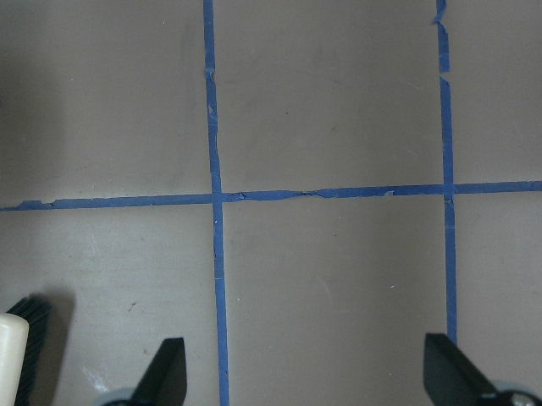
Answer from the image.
The camera is separated from pixel 168,107 by 407 mm.
The camera is separated from pixel 225,328 by 410 mm.
The camera is separated from pixel 468,265 by 394 mm.
The camera is separated from pixel 37,226 by 419 mm.
The camera is separated from pixel 362,207 by 399 mm.
